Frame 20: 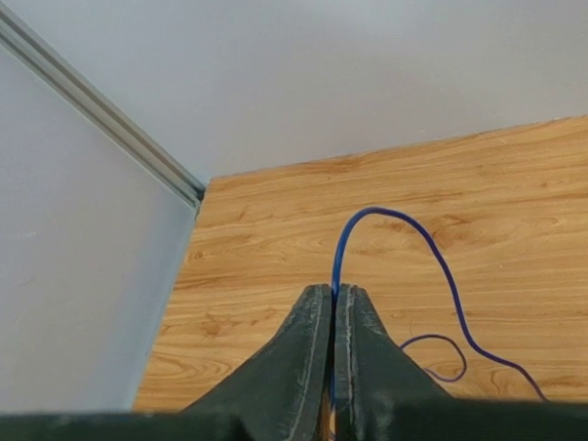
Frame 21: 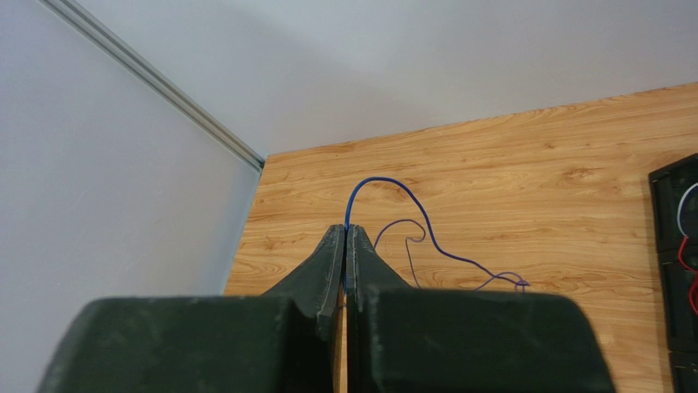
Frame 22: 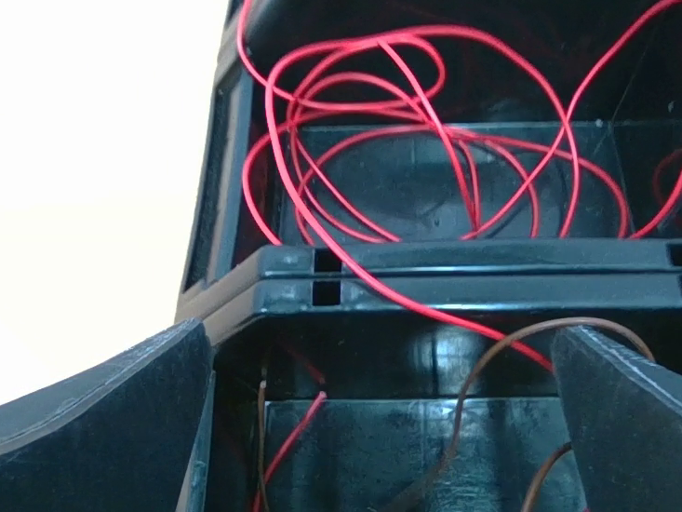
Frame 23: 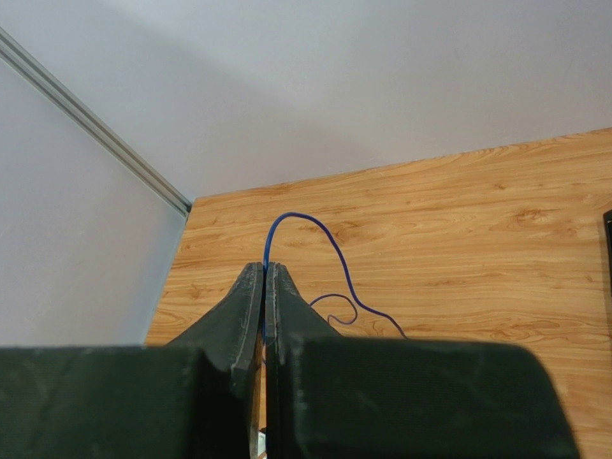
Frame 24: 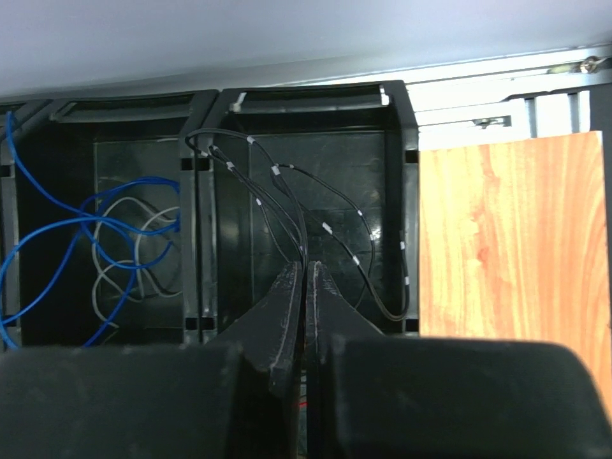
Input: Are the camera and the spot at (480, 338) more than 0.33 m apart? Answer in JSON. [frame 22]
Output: {"estimate": false}
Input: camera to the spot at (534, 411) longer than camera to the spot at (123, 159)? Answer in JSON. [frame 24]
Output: {"estimate": false}
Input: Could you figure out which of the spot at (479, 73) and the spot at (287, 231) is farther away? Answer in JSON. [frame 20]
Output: {"estimate": "spot at (287, 231)"}
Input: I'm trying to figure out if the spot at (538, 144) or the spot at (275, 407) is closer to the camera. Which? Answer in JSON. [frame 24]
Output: {"estimate": "spot at (275, 407)"}
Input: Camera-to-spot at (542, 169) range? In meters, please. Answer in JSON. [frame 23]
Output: {"estimate_m": 0.701}
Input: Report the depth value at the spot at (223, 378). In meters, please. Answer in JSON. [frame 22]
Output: {"estimate_m": 0.173}
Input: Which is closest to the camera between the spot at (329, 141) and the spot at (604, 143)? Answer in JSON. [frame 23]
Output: {"estimate": "spot at (604, 143)"}
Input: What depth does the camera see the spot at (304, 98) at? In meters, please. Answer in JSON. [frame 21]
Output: {"estimate_m": 0.773}
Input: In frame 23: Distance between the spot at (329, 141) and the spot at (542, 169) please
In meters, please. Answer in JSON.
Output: {"estimate_m": 0.361}
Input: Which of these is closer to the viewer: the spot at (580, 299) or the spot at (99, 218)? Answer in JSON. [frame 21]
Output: {"estimate": "spot at (580, 299)"}
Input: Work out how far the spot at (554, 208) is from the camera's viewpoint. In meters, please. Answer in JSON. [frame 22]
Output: {"estimate_m": 0.237}
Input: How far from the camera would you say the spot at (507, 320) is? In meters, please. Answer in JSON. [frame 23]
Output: {"estimate_m": 0.601}
